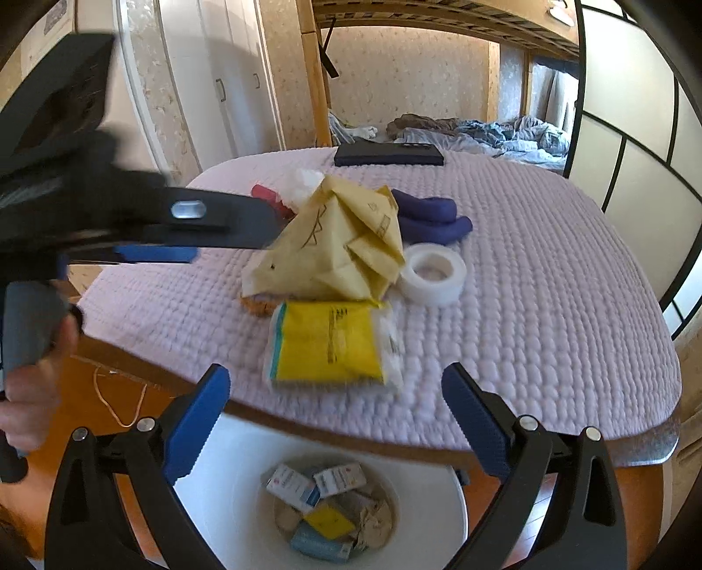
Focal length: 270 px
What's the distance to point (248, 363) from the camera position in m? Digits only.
0.176
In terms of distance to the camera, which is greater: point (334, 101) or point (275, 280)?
point (334, 101)
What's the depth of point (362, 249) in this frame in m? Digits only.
0.175
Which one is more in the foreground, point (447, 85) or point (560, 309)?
point (560, 309)
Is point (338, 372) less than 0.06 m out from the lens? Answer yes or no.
No
